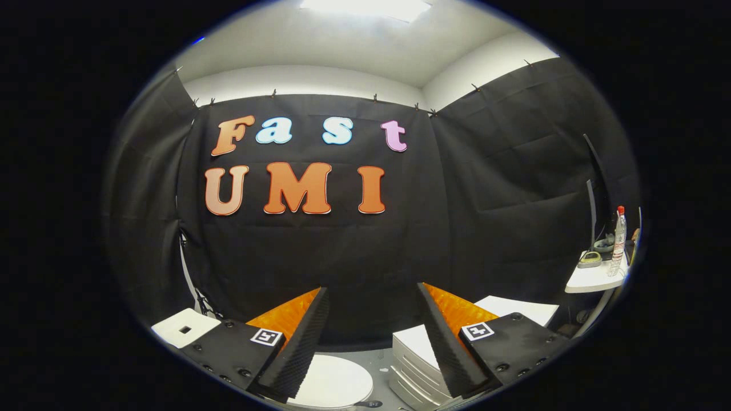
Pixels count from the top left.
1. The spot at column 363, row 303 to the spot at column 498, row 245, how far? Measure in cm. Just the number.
98.3
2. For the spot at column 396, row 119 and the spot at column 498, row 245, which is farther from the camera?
spot at column 396, row 119
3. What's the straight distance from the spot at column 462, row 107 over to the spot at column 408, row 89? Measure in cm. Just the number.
150.1
